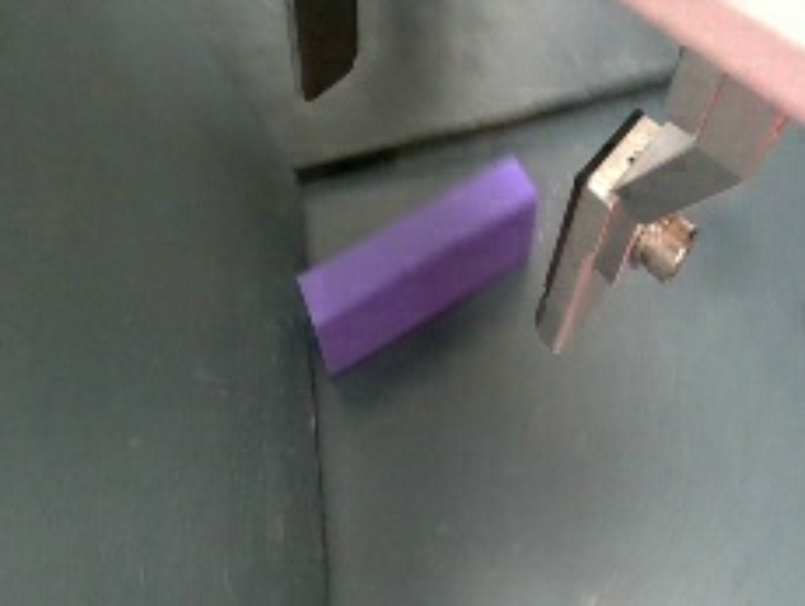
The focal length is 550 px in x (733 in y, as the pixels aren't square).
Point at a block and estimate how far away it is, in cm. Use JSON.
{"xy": [383, 288], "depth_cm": 21.3}
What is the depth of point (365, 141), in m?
0.276
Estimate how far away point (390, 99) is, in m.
0.274
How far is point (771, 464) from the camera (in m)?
0.200
